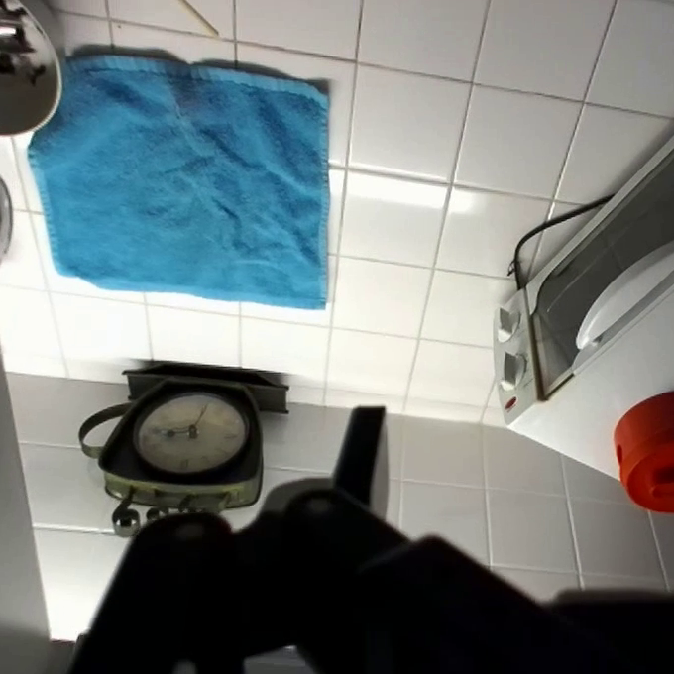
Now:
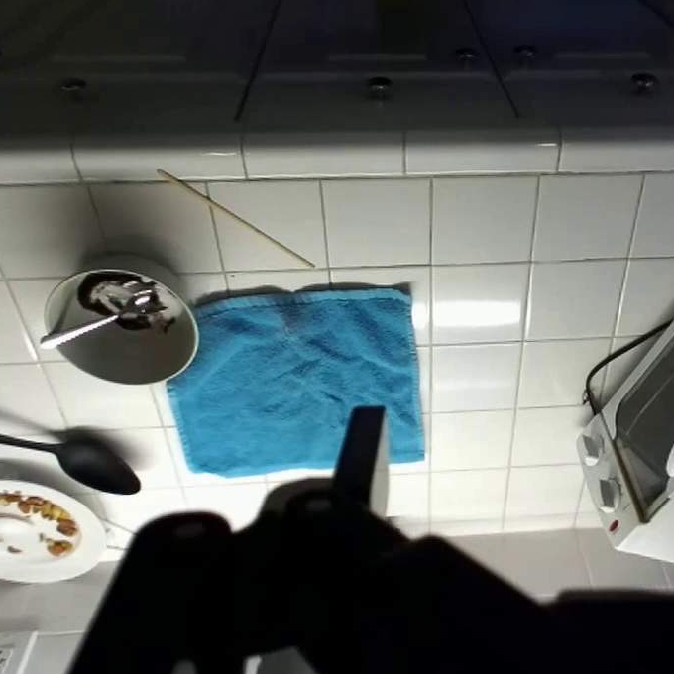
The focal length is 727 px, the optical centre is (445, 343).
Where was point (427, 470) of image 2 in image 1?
[328, 324]
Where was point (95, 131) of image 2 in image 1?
out of view
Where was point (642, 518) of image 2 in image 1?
[541, 396]
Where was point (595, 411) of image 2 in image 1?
[519, 286]
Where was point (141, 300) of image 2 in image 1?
[1, 31]
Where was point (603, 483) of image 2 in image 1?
[509, 357]
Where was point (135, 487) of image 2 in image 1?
out of view
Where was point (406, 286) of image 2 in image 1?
[325, 85]
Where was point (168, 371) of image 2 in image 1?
[23, 124]
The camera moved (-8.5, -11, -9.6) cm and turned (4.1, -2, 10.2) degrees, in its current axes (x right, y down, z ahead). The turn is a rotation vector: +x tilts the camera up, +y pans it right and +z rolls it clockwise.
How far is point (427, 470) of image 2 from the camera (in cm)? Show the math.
Same point in image 1: (328, 324)
Lens distortion: small
Corrected for the turn = (328, 324) rotated by (-4.1, 2, -10.2) degrees = (357, 394)
Parallax in y = 394 - 470 = -76 px
Pixels from centre = 394 - 343 = 51 px
Depth = (focal length × move down - pixels from centre × move ahead) / parallax = (727 × (-11) - 51 × (-9.6)) / (-76) = (-7997 - (-489.6)) / (-76) = -7507.4 / (-76) = 98.8 cm
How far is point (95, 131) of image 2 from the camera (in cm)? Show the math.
Same point in image 1: out of view, so can't triangulate
Depth by eye ≈ 69.6 cm
